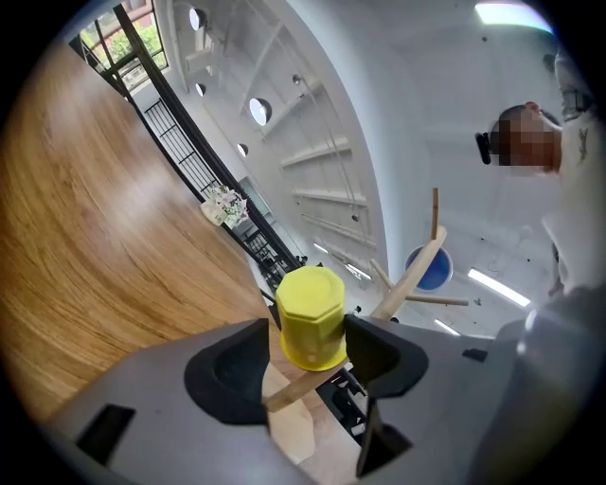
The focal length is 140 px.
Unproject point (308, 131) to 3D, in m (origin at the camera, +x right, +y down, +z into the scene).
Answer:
(0.079, -3.254, 3.447)

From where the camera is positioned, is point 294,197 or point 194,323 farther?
point 294,197

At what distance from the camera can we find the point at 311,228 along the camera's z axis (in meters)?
7.366

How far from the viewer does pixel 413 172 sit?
1785mm

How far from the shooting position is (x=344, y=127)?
1159 mm

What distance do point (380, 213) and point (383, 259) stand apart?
3.178 feet

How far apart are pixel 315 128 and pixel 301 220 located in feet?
15.288

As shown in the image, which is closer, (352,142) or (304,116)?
(352,142)

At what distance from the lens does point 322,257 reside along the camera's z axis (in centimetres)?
697.8

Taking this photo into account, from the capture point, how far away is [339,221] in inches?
212.47

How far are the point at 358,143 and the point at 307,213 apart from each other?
599.6 centimetres

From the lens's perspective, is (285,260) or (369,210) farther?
(369,210)

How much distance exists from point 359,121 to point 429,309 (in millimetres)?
5348

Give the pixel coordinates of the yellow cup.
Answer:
[310, 316]

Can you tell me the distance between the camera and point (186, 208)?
0.377 meters

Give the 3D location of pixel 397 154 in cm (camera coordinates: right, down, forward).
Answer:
(116.1, -114.0, 144.6)

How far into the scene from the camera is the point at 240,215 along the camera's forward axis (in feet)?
2.029

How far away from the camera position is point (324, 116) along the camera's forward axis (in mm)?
2627
